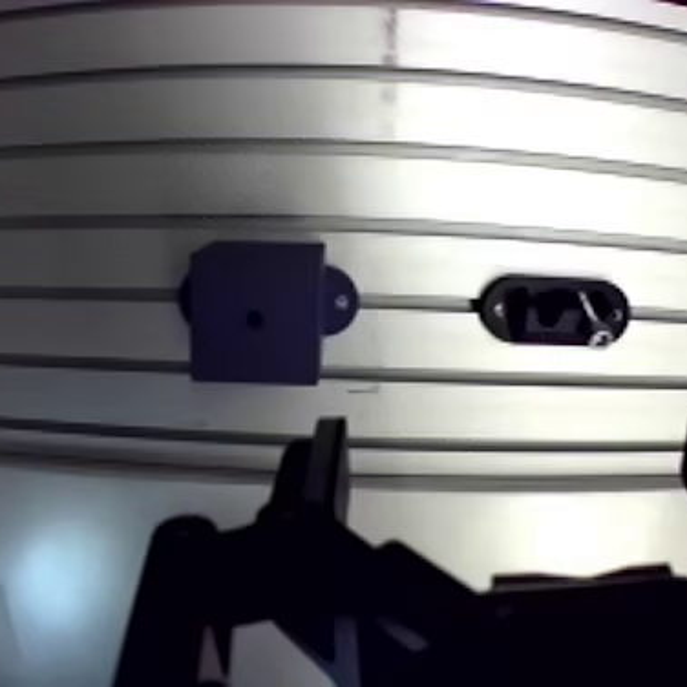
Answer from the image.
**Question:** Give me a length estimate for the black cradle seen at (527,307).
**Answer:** 10.8 centimeters.

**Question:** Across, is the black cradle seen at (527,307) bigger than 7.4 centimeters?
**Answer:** No.

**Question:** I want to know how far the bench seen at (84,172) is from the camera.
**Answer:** 42.9 centimeters.

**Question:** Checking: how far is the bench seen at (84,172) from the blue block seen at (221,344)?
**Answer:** 16.4 centimeters.

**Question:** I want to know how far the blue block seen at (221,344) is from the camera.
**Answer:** 39.3 centimeters.

